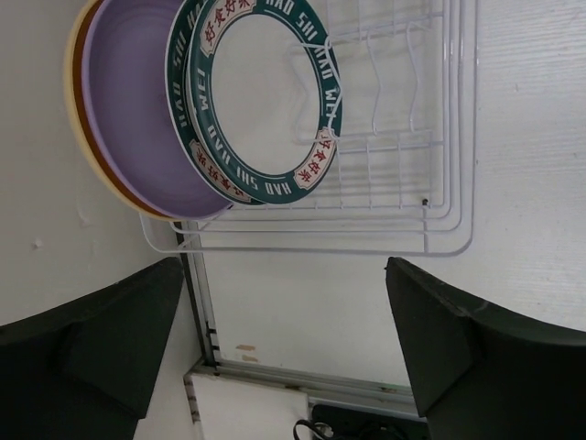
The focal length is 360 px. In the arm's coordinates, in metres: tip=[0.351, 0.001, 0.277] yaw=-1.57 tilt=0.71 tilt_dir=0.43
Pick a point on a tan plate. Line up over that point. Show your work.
Tan plate: pixel (71, 72)
Where the gripper would land: (372, 183)
Error right in the image ~ -0.171 m
Error up in the image ~ 0.093 m
Image right, in the arm's axes = (cos(yaw), sin(yaw)) = (cos(-1.57), sin(-1.57)) = (0.001, -1.000)
Image up, in the arm's axes = (-sin(yaw), cos(yaw)) = (1.000, 0.001)
Move = error right * image right + error up * image up = -0.171 * (0.001, -1.000) + 0.093 * (1.000, 0.001) = (0.093, 0.171) m
Target = tip + move = (0.351, 0.001) + (0.093, 0.171) = (0.444, 0.172) m
Distance to move = sqrt(0.093**2 + 0.171**2) = 0.195 m
Lined up to begin with (within 0.02 m)? 0.195 >= 0.02, so no
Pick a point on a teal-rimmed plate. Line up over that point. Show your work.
Teal-rimmed plate: pixel (236, 37)
Where the gripper would land: (372, 183)
Error right in the image ~ -0.090 m
Error up in the image ~ 0.125 m
Image right, in the arm's axes = (cos(yaw), sin(yaw)) = (cos(-1.57), sin(-1.57)) = (0.001, -1.000)
Image up, in the arm's axes = (-sin(yaw), cos(yaw)) = (1.000, 0.001)
Move = error right * image right + error up * image up = -0.090 * (0.001, -1.000) + 0.125 * (1.000, 0.001) = (0.125, 0.090) m
Target = tip + move = (0.351, 0.001) + (0.125, 0.090) = (0.476, 0.091) m
Distance to move = sqrt(0.125**2 + 0.090**2) = 0.154 m
Lined up to begin with (within 0.02 m)? 0.154 >= 0.02, so no
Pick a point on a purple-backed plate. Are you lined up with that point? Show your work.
Purple-backed plate: pixel (123, 63)
Where the gripper would land: (372, 183)
Error right in the image ~ -0.170 m
Error up in the image ~ 0.106 m
Image right, in the arm's axes = (cos(yaw), sin(yaw)) = (cos(-1.57), sin(-1.57)) = (0.001, -1.000)
Image up, in the arm's axes = (-sin(yaw), cos(yaw)) = (1.000, 0.001)
Move = error right * image right + error up * image up = -0.170 * (0.001, -1.000) + 0.106 * (1.000, 0.001) = (0.106, 0.170) m
Target = tip + move = (0.351, 0.001) + (0.106, 0.170) = (0.457, 0.171) m
Distance to move = sqrt(0.106**2 + 0.170**2) = 0.200 m
Lined up (within 0.02 m)? 0.200 >= 0.02, so no
